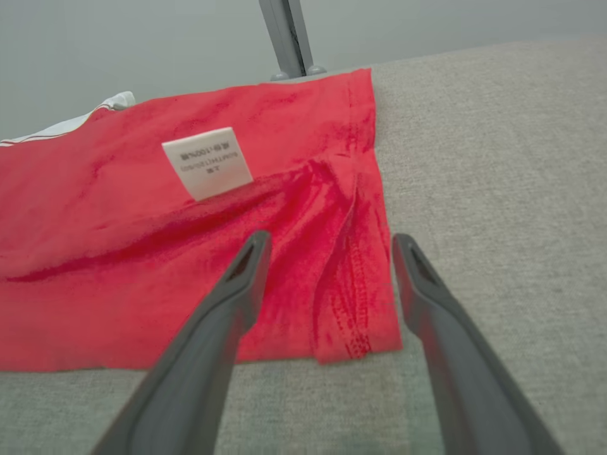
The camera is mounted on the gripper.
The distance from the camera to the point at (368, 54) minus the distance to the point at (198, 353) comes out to 458 mm.
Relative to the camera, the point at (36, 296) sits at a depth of 170 mm.
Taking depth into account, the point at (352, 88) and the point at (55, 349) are 222 mm apart.
